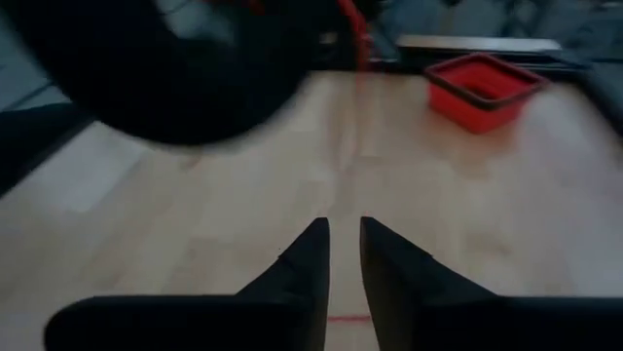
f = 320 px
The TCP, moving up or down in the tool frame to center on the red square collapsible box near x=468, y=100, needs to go 0.6 cm up.
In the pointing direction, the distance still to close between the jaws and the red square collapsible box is 30.8 cm.
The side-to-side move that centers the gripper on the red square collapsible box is 18.3 cm right.
